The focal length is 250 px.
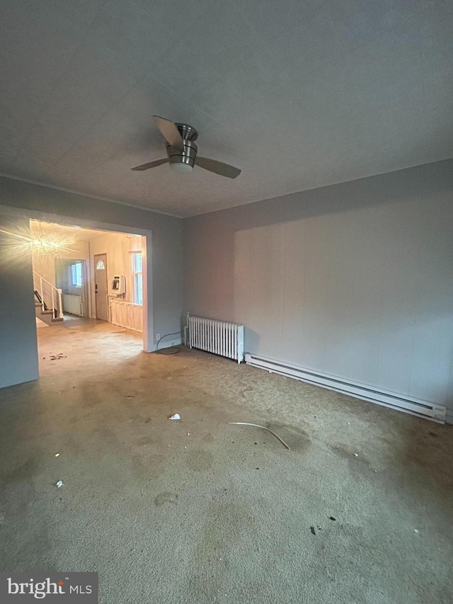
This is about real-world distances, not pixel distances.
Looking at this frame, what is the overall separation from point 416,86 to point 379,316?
212 cm

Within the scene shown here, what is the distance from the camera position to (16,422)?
2.51 m

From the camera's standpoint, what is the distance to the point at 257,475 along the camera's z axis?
1869mm

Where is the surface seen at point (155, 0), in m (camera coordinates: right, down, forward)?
(-0.31, -1.30, 1.10)

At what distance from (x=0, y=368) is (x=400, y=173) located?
528 centimetres

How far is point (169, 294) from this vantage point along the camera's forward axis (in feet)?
16.8

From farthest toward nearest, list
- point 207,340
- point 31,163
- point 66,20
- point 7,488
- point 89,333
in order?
point 89,333 > point 207,340 > point 31,163 > point 7,488 > point 66,20

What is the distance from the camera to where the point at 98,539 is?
1389 mm

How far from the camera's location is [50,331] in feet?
21.8

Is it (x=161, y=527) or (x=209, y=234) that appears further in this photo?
(x=209, y=234)

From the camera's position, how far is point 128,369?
13.0ft

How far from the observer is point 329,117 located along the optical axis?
6.25 ft

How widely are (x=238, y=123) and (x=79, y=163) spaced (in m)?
1.83

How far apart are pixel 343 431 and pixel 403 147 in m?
2.69

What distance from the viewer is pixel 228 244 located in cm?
447

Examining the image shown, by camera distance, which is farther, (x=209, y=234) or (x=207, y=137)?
(x=209, y=234)

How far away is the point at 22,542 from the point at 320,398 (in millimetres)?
2817

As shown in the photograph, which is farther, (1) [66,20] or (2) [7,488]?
(2) [7,488]

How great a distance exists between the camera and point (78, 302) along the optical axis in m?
9.06

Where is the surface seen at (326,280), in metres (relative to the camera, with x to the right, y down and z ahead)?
(1.31, -0.29, 3.33)

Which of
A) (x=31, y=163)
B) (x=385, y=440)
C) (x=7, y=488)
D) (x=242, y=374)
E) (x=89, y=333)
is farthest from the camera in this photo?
(x=89, y=333)

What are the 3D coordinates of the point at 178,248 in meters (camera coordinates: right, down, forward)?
(-0.97, -1.08, 5.19)

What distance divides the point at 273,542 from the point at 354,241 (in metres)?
2.95
